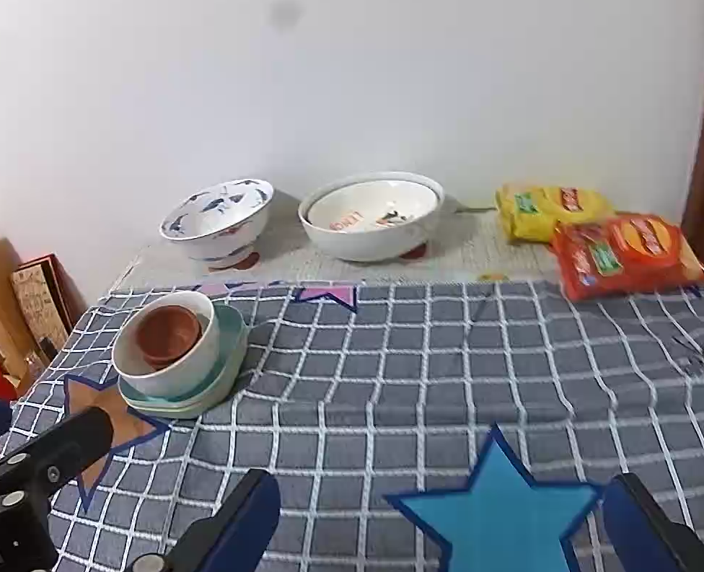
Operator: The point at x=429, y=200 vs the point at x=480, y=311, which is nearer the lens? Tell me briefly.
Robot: the point at x=480, y=311
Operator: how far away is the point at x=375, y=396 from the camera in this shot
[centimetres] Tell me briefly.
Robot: Its depth is about 39.8 cm.
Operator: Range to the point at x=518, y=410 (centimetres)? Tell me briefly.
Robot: Close to 35.2 cm.
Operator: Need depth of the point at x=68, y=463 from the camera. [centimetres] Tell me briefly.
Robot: Roughly 11.6 cm.
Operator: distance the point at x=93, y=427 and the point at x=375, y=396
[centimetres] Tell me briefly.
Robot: That's roughly 29.3 cm.
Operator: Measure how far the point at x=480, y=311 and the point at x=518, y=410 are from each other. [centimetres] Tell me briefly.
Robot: Estimated: 14.3 cm.
